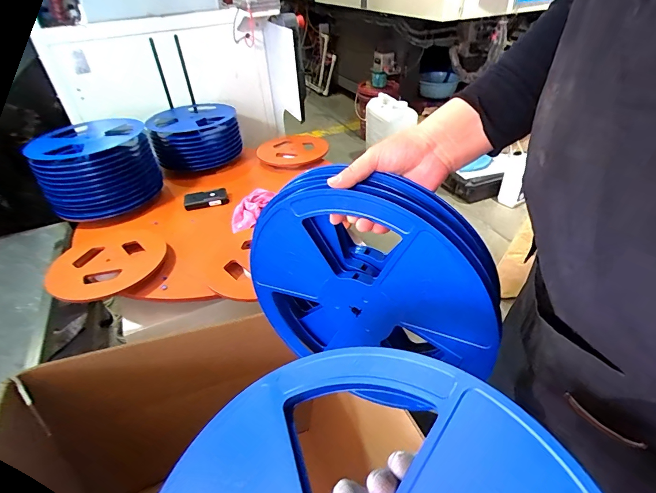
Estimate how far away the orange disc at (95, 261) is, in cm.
97.2
